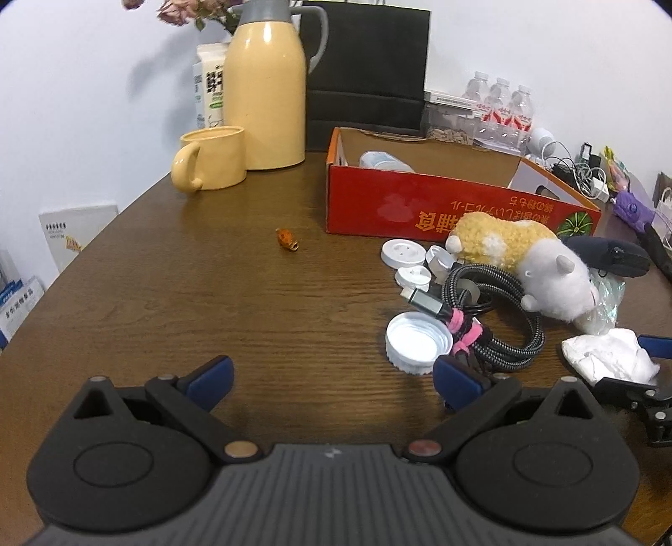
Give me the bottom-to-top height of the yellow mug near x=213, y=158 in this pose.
About 75 millimetres
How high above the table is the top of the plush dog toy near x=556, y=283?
About 67 millimetres
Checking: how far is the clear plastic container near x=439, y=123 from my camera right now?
About 553 millimetres
